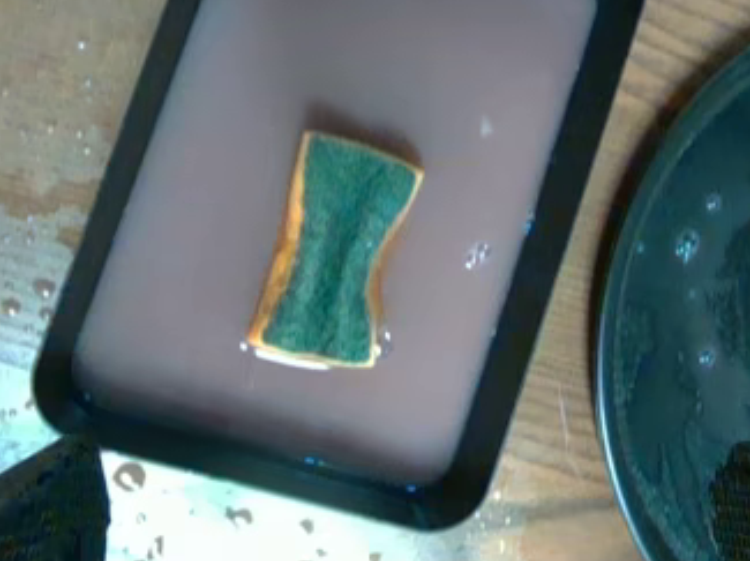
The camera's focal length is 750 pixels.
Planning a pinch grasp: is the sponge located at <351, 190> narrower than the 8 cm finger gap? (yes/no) yes
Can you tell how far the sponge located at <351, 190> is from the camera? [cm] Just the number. 31.8
